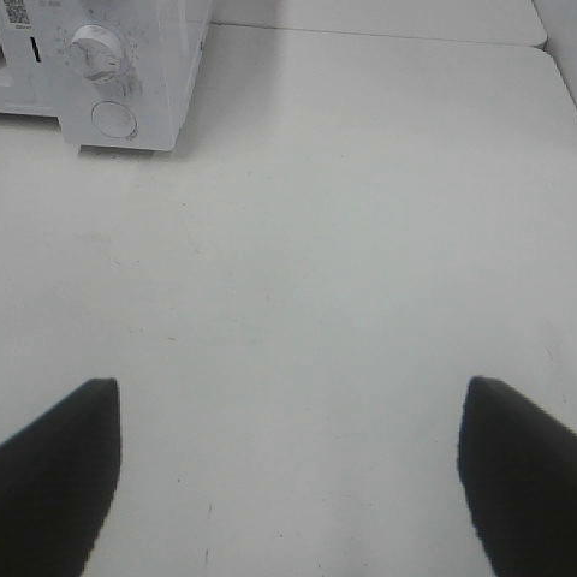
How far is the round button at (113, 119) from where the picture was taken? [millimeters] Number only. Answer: 491
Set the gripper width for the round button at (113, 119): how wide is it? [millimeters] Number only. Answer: 35
